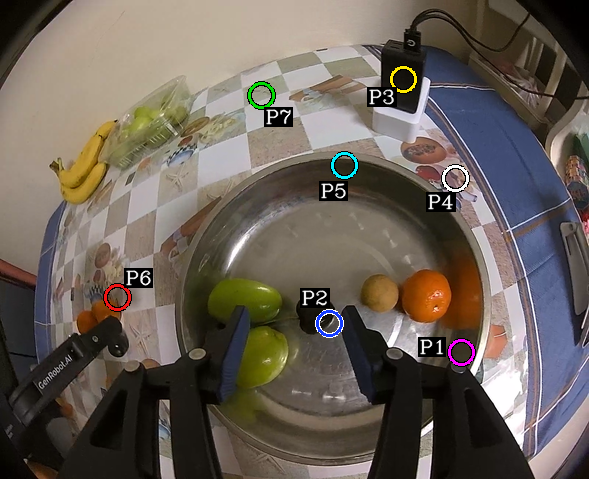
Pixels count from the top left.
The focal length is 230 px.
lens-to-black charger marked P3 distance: 13.3 centimeters
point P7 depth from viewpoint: 25.9 centimeters
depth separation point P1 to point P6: 10.7 centimeters
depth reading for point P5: 16.6 centimeters
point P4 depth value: 16.7 centimeters
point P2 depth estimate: 14.9 centimeters
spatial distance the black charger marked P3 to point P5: 10.1 centimeters
